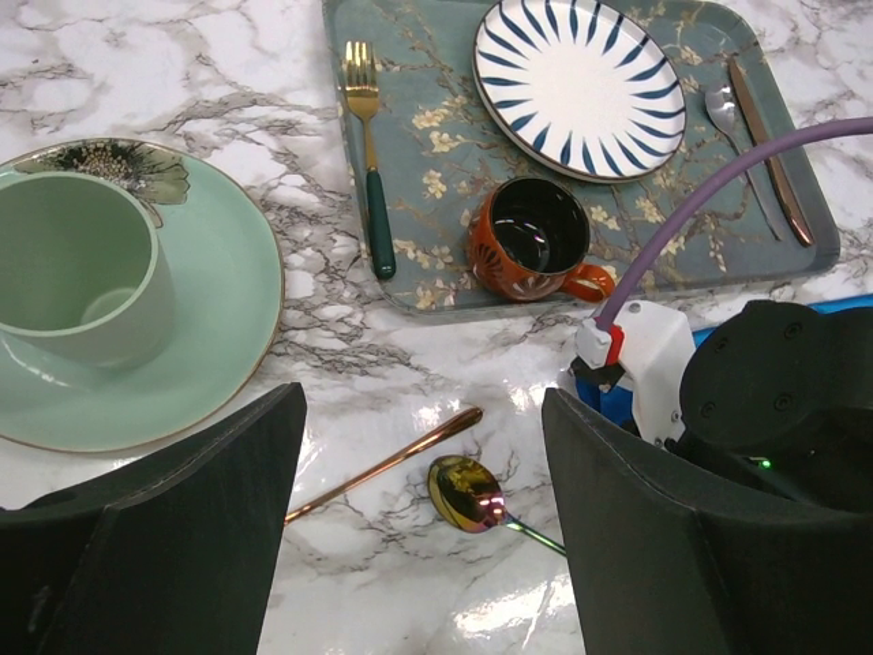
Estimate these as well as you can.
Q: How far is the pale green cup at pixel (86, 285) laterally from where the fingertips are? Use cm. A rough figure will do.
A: 20 to the left
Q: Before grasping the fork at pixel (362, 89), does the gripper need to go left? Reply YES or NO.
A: YES
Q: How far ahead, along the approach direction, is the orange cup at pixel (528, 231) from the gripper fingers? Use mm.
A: 232
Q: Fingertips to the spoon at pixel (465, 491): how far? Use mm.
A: 185
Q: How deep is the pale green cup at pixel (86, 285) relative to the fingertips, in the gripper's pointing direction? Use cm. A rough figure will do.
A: 14
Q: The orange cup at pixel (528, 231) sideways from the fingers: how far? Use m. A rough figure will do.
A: 0.07 to the right
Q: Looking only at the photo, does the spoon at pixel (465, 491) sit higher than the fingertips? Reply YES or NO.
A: NO
